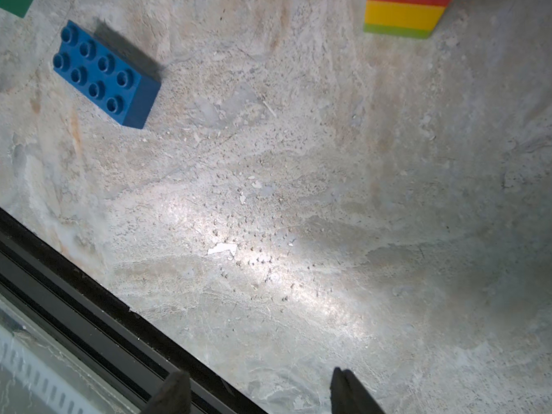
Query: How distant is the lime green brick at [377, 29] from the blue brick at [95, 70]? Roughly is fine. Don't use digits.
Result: one hundred sixty-one millimetres
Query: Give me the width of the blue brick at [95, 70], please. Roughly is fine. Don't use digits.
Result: thirty-one millimetres
